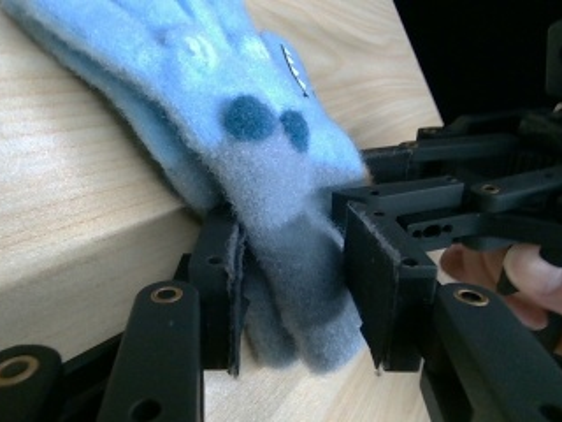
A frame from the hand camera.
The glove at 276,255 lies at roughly 3 inches from the camera.
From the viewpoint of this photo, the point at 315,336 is 4 inches away.
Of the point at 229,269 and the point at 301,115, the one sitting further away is the point at 301,115.
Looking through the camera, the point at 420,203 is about 5 inches away.
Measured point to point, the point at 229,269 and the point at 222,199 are 1 inch apart.
